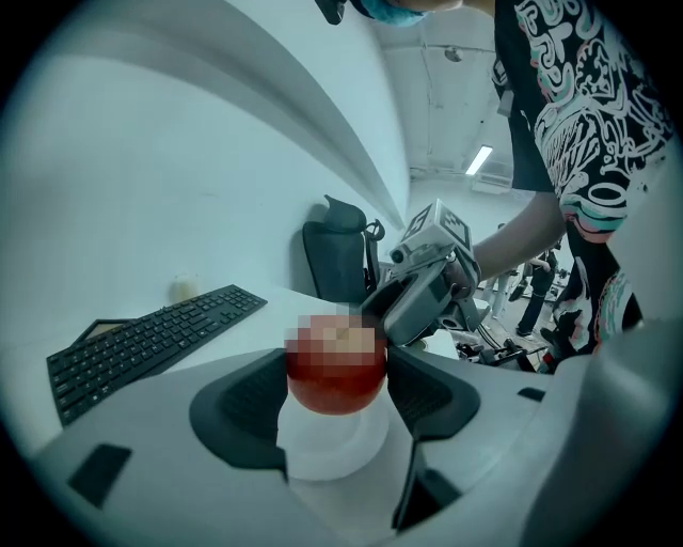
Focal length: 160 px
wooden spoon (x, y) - Not in this picture.
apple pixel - 335,368
